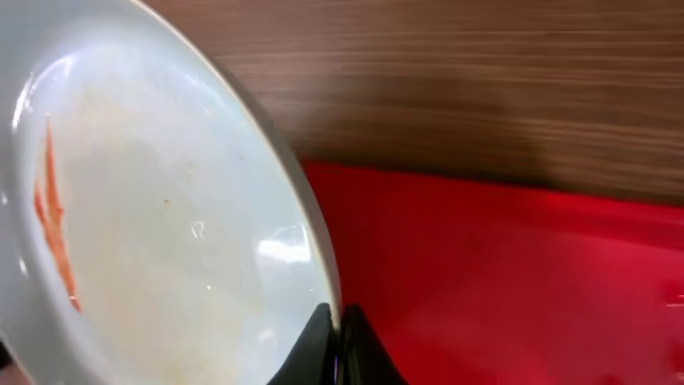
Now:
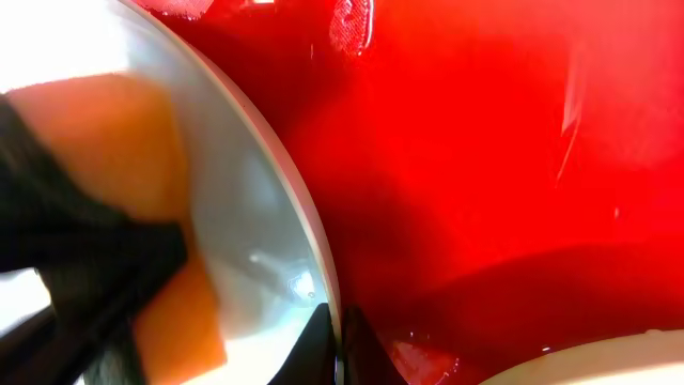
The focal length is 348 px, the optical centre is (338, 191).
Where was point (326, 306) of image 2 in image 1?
on the gripper
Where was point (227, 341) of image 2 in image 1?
out of view
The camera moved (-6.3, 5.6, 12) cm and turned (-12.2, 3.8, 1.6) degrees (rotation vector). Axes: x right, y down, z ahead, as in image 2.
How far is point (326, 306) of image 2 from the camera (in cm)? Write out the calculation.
Match in image 1: it moves with the camera, so can't triangulate
Depth ≈ 8.7 cm
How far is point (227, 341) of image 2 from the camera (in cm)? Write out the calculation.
Match in image 1: out of view, so can't triangulate
Depth ≈ 11.3 cm
